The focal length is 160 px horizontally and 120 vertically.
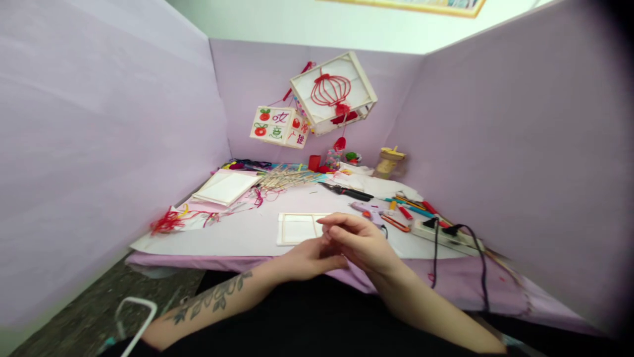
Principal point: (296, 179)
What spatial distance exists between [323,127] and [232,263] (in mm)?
648

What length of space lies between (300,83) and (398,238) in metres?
0.632

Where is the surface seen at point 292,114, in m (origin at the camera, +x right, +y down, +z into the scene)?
(-0.013, -0.280, 0.508)

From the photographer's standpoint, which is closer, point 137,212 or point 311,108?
point 137,212

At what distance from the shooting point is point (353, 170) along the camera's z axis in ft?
2.419

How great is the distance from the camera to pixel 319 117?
1.559 feet

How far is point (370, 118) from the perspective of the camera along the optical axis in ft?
2.385

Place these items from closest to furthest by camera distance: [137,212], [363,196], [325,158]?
[137,212]
[363,196]
[325,158]

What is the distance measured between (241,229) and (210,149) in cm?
41.9

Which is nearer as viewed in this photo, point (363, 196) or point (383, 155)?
point (363, 196)

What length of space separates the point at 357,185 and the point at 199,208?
56.9 centimetres

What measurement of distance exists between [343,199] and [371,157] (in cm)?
43.4

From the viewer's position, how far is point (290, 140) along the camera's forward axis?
55.3 centimetres

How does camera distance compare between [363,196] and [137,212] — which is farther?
[363,196]

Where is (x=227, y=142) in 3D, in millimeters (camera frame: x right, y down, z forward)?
(-342, -237, 774)

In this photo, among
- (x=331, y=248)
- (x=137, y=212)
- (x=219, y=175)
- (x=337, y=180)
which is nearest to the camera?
(x=331, y=248)

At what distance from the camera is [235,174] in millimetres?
603

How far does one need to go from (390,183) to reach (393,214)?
20.1cm

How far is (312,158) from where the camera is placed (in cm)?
73.5

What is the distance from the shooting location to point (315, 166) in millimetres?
743

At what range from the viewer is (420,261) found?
1.138ft

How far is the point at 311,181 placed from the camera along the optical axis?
25.76 inches

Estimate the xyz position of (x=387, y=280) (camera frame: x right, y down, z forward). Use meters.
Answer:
(0.121, 0.181, 0.208)
